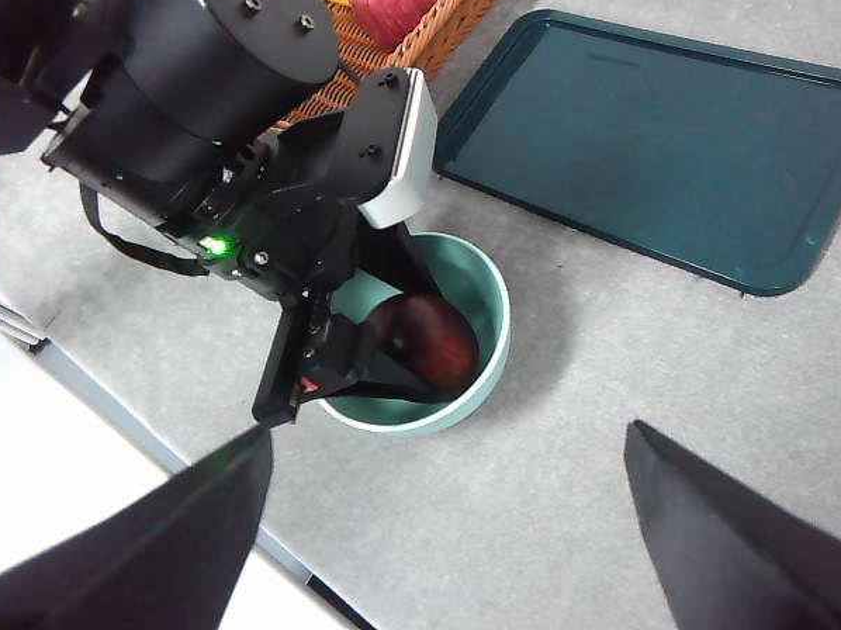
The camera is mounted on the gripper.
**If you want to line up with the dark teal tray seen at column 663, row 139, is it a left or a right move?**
Right

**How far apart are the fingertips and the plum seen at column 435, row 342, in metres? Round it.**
0.20 metres

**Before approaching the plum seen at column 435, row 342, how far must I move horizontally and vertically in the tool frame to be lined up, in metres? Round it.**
Left 0.01 metres, then down 0.07 metres

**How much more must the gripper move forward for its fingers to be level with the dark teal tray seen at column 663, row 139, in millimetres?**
315 millimetres

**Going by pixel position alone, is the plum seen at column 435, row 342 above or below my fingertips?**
Above

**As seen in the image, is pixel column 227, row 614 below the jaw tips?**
Yes

